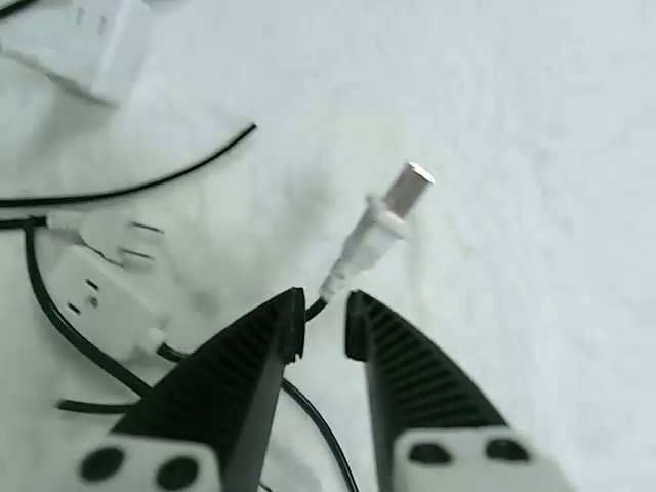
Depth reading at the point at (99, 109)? 219 mm
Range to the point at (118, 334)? 188 mm
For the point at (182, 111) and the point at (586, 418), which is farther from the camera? the point at (182, 111)
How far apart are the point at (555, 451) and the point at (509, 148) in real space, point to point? 128 mm
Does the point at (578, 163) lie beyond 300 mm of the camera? no
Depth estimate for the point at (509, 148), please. 205 mm
